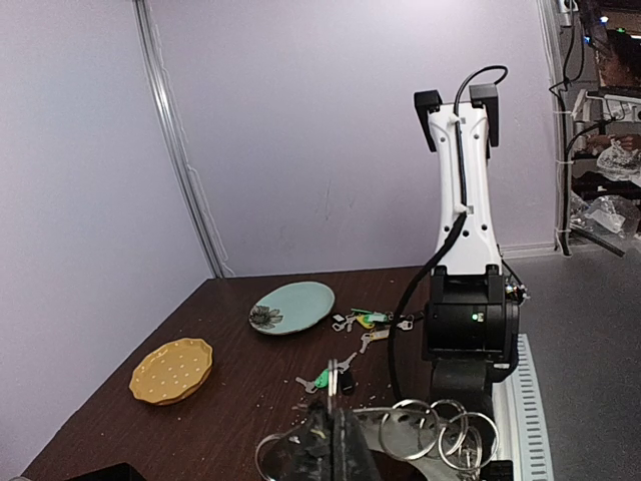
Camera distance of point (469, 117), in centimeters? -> 29.9
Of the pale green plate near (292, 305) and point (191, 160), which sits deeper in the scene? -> point (191, 160)
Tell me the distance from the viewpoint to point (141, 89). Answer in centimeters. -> 79.3
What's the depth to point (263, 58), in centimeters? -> 74.2
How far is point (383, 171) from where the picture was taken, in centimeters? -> 79.5
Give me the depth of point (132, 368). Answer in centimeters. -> 66.2
